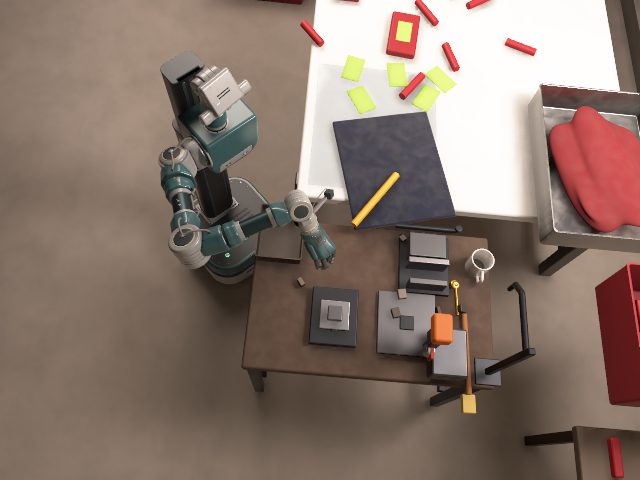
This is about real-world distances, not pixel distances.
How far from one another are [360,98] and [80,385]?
1.730 metres

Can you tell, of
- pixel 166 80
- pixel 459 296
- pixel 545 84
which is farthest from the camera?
pixel 545 84

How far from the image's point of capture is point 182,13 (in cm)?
325.5

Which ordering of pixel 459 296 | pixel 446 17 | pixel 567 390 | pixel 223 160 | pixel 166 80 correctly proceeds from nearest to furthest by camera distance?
pixel 166 80 → pixel 223 160 → pixel 459 296 → pixel 446 17 → pixel 567 390

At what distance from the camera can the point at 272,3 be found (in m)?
3.327

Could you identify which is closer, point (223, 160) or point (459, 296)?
point (223, 160)

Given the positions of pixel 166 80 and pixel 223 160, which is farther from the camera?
pixel 223 160

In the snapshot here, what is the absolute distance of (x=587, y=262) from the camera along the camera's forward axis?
2.790 meters

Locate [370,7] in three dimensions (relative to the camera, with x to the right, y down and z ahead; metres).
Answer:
(0.219, -1.006, 2.367)

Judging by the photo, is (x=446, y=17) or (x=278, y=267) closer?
(x=278, y=267)

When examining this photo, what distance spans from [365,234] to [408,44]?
2.779ft

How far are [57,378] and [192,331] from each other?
24.09 inches

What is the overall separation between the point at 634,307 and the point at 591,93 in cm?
90.0

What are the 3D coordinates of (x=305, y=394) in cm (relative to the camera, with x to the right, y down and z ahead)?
(-6.5, 69.4, 245.8)

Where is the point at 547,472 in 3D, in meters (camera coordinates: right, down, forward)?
(0.995, 1.017, 2.392)

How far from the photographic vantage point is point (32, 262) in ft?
8.582

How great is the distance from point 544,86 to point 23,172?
248.8 centimetres

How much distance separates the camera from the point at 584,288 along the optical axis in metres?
2.735

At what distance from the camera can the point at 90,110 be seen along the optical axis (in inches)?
116.51

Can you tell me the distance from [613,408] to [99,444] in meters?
2.298

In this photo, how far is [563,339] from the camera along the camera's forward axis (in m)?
2.627

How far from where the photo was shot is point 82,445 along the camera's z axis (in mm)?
2323

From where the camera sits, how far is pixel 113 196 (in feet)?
9.098
